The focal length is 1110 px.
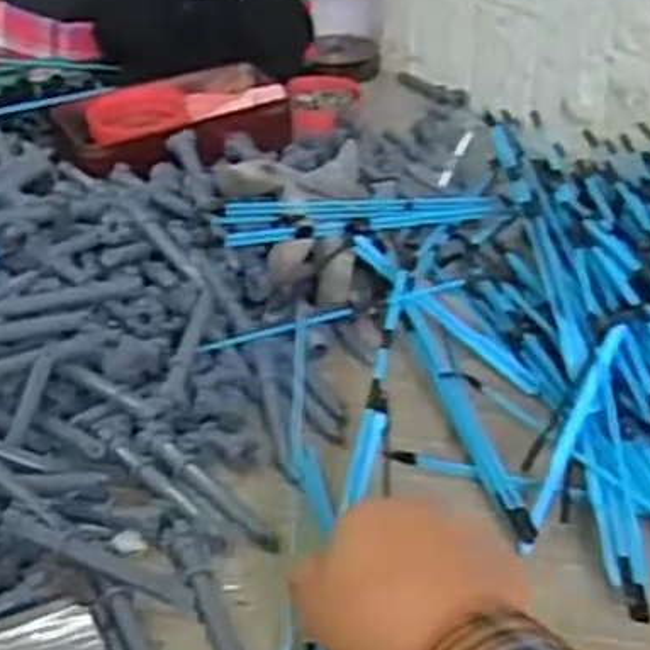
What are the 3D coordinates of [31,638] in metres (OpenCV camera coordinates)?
(-0.131, 0.140, 0.487)

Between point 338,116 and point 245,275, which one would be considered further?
point 338,116

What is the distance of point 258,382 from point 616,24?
389 mm

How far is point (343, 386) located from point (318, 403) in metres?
0.03

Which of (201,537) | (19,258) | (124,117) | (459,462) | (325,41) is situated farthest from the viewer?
(325,41)

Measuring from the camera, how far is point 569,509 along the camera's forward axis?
553 millimetres

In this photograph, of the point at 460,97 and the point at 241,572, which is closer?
the point at 241,572

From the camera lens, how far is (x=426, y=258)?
2.286ft

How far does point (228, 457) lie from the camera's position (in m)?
0.59

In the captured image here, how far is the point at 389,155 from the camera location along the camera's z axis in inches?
34.42

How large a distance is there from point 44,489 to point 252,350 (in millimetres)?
157

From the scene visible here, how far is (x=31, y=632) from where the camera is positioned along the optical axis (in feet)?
1.61

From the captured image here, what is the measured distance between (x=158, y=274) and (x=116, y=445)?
13.2cm

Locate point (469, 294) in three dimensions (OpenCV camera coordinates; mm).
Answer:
(86, -18, 679)

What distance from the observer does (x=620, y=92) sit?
824 millimetres

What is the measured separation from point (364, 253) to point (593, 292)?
143mm

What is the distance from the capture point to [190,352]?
2.062ft

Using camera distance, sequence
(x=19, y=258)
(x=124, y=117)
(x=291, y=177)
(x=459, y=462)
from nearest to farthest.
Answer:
(x=459, y=462) → (x=19, y=258) → (x=291, y=177) → (x=124, y=117)

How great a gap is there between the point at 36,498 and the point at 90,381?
3.96 inches

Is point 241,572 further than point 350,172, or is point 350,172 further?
point 350,172

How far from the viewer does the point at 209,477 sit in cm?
56.7

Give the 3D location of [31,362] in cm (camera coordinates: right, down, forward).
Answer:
(-16.0, 2.0, 59.4)

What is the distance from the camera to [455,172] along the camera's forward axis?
33.48 inches
